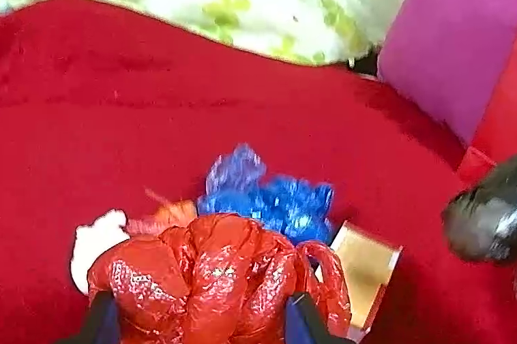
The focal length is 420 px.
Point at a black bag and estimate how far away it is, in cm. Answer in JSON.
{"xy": [513, 211], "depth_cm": 15.1}
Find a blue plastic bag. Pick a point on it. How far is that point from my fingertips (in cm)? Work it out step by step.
Where the fingertips would meet: at (198, 304), depth ≈ 13.1 cm
Blue plastic bag: at (268, 197), depth ≈ 30.7 cm
Ahead = object depth − fingertip depth = 30.7 − 13.1 = 17.6 cm
Right of the fingertips ≈ 5.1 cm
Down from the fingertips ≈ -3.3 cm
Straight-line distance = √(ahead² + right² + down²) = √(17.6² + 5.1² + (-3.3)²) = 18.6 cm
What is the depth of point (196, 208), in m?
0.311
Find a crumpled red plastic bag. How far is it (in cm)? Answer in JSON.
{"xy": [207, 300], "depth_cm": 11.1}
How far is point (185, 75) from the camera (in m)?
0.597
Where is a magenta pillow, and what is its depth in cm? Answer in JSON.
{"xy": [460, 27], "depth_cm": 49.9}
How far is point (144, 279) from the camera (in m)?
0.116
